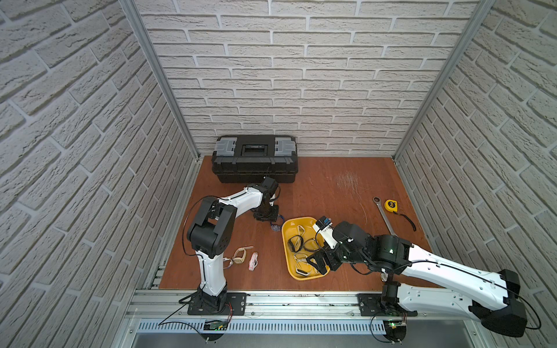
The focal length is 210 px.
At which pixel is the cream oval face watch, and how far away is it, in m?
(298, 271), 0.814 m
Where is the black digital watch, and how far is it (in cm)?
(295, 243), 88.6 cm
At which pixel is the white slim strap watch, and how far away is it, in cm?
(301, 230), 91.1 cm
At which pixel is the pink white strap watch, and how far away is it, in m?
(253, 263), 0.816 m
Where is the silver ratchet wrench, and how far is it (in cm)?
(376, 199), 104.1 cm
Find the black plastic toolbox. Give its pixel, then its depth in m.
(235, 159), 0.977 m
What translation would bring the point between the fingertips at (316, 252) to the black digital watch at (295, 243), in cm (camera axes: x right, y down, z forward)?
-6.3, 2.5, 18.1
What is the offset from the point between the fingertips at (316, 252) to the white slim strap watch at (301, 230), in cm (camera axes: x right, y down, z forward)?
-3.4, -2.0, 20.5
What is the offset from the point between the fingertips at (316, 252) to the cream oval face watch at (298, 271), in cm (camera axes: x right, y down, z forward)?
-5.1, 11.3, 10.9
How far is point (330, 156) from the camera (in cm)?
125.8
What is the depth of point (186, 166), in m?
1.17
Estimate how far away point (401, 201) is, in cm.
104.2
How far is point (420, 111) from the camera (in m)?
1.02
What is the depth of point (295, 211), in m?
1.01
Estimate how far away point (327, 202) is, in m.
1.04
